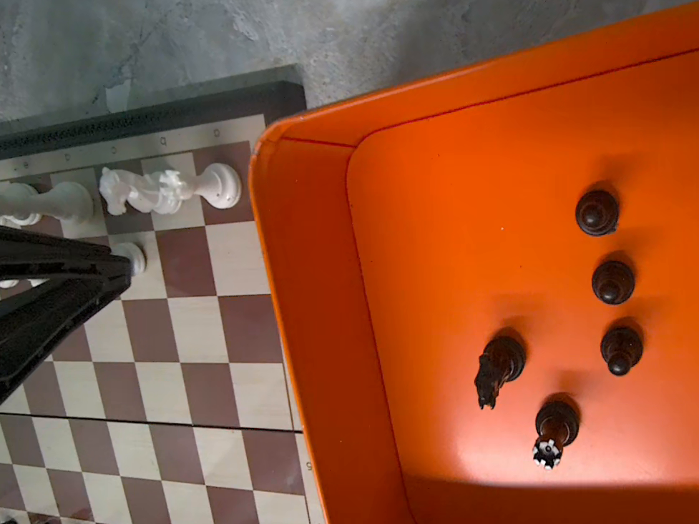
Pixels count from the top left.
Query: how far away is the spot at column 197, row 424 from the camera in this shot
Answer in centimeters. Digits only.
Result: 27.5
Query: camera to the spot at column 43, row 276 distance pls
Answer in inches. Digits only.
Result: 9.0
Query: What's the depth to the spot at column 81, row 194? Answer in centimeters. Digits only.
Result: 28.6
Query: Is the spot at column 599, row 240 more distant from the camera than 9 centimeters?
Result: Yes
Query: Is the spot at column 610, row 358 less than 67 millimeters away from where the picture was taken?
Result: No
